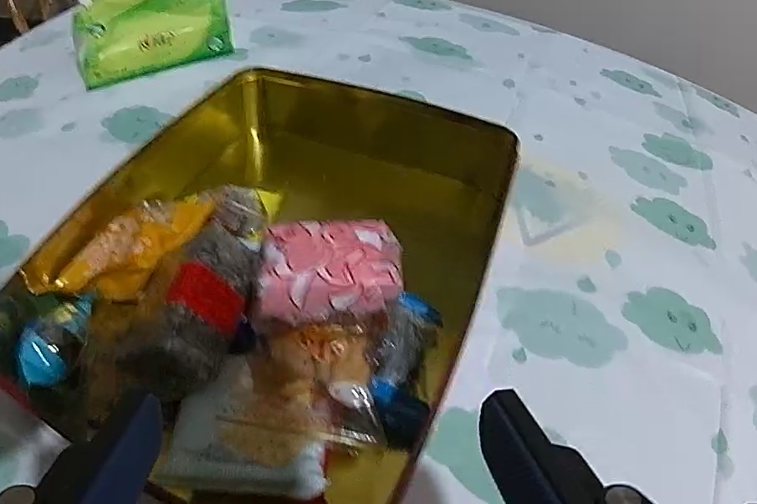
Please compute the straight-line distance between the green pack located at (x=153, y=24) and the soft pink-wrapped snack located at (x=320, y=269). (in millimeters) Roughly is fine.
325
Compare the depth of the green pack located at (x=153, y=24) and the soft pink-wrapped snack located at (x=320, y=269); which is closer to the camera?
soft pink-wrapped snack
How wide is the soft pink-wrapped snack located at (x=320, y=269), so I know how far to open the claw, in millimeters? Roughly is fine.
45
